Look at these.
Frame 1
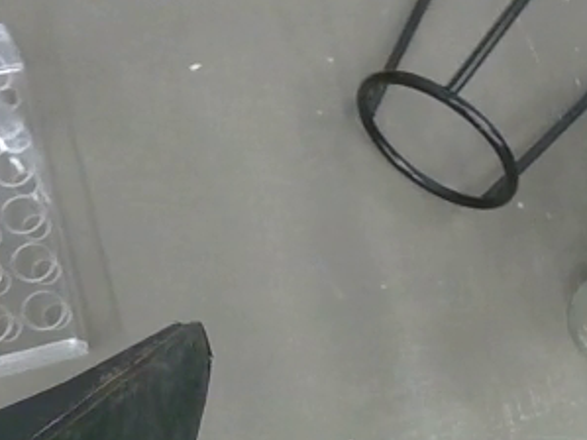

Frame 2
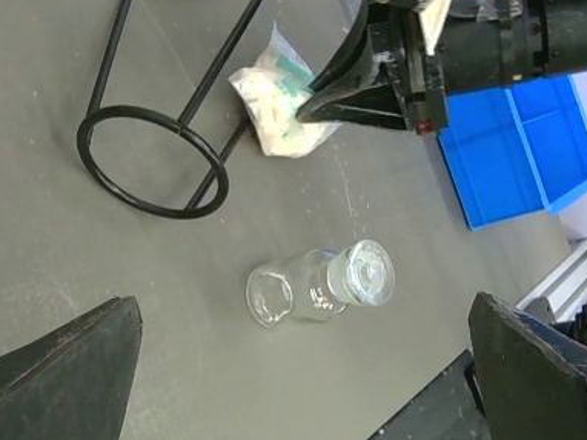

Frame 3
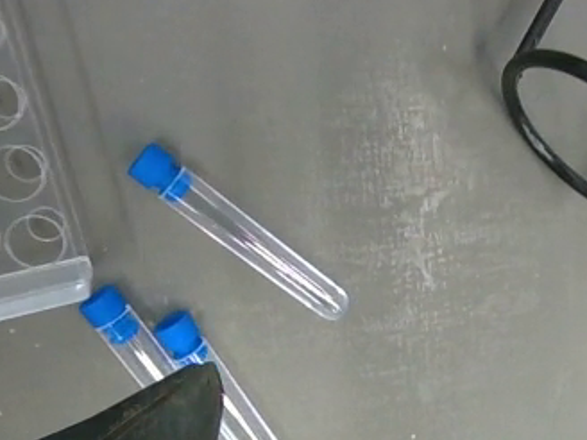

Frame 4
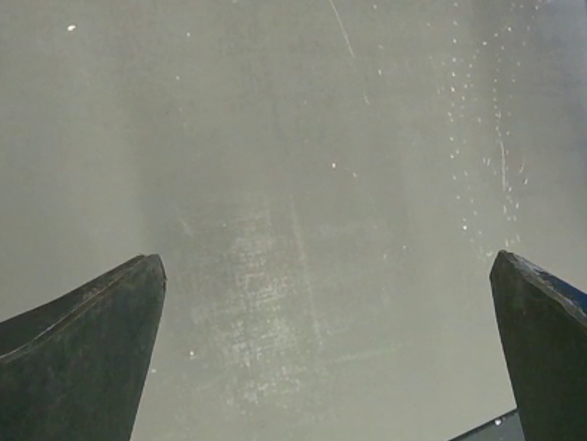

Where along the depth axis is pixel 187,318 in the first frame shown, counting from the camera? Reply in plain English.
From the lens, pixel 187,318 in the first frame shown is about 0.341 metres away.
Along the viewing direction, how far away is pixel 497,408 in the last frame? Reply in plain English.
The estimated depth of pixel 497,408 in the last frame from the camera is 0.395 metres.
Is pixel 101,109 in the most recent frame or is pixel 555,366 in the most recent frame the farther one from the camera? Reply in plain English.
Looking at pixel 101,109 in the most recent frame and pixel 555,366 in the most recent frame, the one further back is pixel 101,109 in the most recent frame.
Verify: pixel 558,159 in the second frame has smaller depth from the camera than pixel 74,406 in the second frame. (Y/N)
N
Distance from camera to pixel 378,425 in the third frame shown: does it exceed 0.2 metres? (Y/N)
Y
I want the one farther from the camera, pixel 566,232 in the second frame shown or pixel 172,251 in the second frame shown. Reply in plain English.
Comparing pixel 172,251 in the second frame shown and pixel 566,232 in the second frame shown, the more distant object is pixel 566,232 in the second frame shown.
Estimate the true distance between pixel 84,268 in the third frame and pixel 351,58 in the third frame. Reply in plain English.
The real-world distance between pixel 84,268 in the third frame and pixel 351,58 in the third frame is approximately 0.113 metres.
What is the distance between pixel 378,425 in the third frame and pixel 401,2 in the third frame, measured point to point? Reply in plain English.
In the real scene, pixel 378,425 in the third frame and pixel 401,2 in the third frame are separated by 0.160 metres, point to point.
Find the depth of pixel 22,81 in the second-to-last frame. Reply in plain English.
Pixel 22,81 in the second-to-last frame sits 0.227 metres from the camera.
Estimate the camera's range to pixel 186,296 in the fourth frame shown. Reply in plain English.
As far as I can tell, pixel 186,296 in the fourth frame shown is 0.314 metres from the camera.
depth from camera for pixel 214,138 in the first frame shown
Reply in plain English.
In camera coordinates, pixel 214,138 in the first frame shown has a depth of 0.361 metres.
